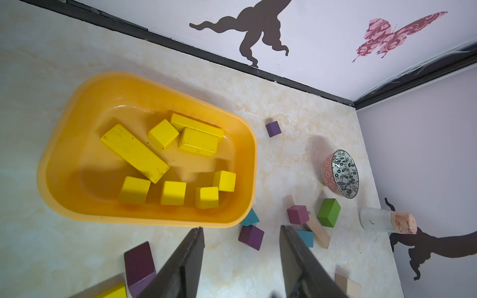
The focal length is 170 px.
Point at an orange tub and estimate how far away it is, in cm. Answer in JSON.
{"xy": [61, 123], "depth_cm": 16.8}
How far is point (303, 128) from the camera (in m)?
0.487
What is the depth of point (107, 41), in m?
0.267
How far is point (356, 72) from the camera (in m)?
0.582
